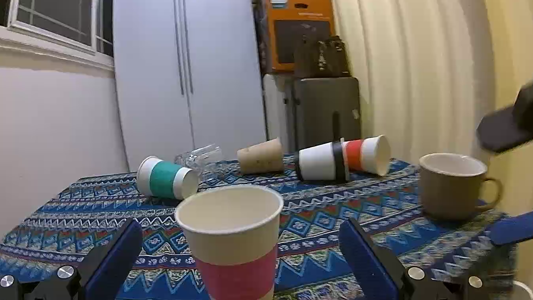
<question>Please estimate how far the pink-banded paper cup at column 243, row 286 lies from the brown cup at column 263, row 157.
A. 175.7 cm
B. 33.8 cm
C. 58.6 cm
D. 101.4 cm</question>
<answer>B</answer>
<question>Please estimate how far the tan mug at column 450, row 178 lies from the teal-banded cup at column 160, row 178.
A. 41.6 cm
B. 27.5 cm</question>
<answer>A</answer>
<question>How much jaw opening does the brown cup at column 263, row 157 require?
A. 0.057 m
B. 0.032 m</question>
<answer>A</answer>
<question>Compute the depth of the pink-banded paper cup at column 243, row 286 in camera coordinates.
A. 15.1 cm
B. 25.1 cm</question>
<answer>A</answer>
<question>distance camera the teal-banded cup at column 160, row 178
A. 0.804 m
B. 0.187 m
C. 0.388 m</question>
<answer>C</answer>
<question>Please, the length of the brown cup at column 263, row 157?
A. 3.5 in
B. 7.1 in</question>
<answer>A</answer>
